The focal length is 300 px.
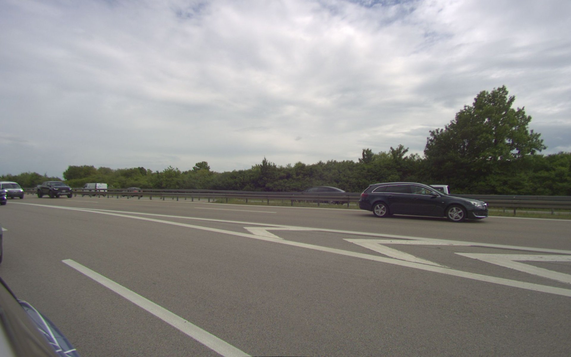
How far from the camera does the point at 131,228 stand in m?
9.79

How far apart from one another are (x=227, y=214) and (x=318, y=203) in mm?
4410

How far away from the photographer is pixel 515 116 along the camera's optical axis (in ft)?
103

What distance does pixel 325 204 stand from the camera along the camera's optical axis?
1387 centimetres

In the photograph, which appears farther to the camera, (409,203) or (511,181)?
(511,181)

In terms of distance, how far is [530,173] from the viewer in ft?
94.2

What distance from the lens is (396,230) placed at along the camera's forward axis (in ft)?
29.4

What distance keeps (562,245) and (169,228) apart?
10.4 metres

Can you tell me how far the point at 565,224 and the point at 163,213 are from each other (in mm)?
16660

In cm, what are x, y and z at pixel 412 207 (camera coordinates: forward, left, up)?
(1197, -533, -117)

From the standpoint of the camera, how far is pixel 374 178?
122 ft

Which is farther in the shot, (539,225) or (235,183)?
(235,183)

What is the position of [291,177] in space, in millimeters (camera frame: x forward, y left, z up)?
(44903, -1485, 58)

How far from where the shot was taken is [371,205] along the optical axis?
12.6 meters

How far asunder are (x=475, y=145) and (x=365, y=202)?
84.2 ft

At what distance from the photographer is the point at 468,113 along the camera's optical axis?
33952mm

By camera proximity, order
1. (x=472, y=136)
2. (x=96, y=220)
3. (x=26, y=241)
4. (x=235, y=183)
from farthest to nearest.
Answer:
(x=235, y=183)
(x=472, y=136)
(x=96, y=220)
(x=26, y=241)

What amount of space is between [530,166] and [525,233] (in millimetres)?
28571

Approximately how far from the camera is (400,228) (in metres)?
9.33

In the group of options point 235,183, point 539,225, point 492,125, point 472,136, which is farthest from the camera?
point 235,183

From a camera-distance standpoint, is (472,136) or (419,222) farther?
(472,136)

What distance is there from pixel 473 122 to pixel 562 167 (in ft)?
29.2

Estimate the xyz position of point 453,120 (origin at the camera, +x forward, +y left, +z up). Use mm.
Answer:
(34294, -19877, 6430)
